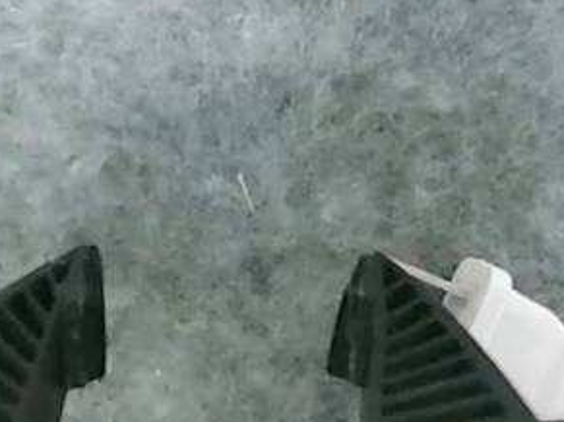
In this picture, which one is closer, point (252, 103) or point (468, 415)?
point (468, 415)

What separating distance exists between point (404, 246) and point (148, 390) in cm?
4.9

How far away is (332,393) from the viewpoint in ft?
0.50

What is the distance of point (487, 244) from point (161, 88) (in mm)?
62

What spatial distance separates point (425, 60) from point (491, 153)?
0.02 m

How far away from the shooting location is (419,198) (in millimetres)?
153

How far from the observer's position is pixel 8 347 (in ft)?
0.35

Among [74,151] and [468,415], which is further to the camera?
[74,151]

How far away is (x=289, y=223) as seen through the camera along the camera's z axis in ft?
0.49

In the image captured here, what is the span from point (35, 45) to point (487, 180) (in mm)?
81

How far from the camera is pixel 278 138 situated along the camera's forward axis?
5.88 inches

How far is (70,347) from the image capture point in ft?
0.38

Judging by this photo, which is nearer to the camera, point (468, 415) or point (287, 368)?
point (468, 415)

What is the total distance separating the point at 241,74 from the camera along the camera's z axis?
0.15 meters

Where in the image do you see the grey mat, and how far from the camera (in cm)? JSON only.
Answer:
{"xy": [471, 24], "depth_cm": 15.4}

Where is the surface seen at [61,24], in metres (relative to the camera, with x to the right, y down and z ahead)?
(-0.038, -0.032, 0.144)

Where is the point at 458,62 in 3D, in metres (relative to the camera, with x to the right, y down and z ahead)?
(0.030, -0.026, 0.154)

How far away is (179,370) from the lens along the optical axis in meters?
0.15
